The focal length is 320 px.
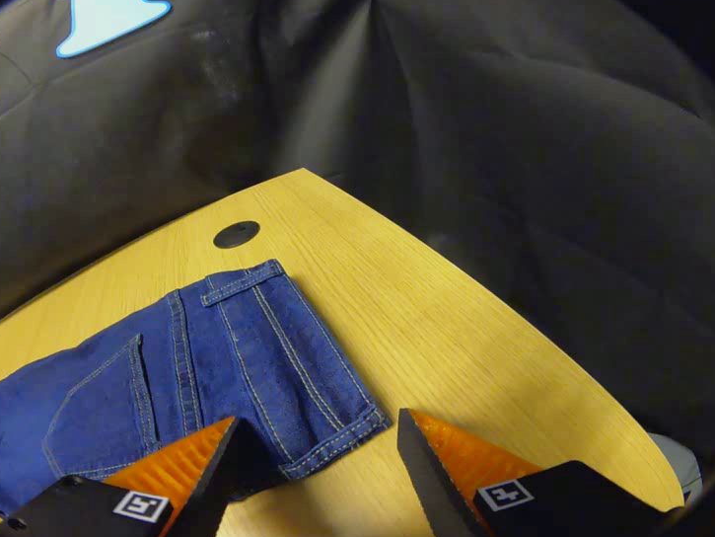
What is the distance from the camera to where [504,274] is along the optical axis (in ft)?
2.17

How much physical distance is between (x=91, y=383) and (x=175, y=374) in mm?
94

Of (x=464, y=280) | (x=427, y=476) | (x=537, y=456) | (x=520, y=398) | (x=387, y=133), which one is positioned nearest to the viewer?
(x=427, y=476)

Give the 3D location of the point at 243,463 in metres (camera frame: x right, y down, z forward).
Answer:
(-0.052, 0.105, 0.116)

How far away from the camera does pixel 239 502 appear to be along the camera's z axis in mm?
109

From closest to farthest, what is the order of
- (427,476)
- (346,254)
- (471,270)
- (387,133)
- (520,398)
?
(427,476)
(520,398)
(346,254)
(387,133)
(471,270)

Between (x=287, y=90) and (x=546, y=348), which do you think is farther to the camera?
(x=287, y=90)

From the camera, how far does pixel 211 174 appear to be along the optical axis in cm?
42.9

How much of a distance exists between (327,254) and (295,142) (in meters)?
0.31

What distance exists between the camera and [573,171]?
421 millimetres

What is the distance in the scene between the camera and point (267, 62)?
37.6 cm

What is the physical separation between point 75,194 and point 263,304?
37.5 centimetres

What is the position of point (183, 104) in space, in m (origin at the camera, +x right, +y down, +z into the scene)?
(-0.232, -0.270, 0.337)

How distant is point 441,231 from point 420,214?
6.6 cm

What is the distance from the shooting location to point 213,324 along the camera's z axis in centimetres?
19.8

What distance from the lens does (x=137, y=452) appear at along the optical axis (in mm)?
121

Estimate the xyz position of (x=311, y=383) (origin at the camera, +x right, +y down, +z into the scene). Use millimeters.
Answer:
(-24, 71, 160)

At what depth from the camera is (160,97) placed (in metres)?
0.31

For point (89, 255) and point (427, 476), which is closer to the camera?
point (427, 476)

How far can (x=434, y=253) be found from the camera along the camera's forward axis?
10.72 inches

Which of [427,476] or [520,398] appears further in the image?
[520,398]

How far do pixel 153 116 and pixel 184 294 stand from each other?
314 mm

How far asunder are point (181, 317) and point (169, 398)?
0.07 metres
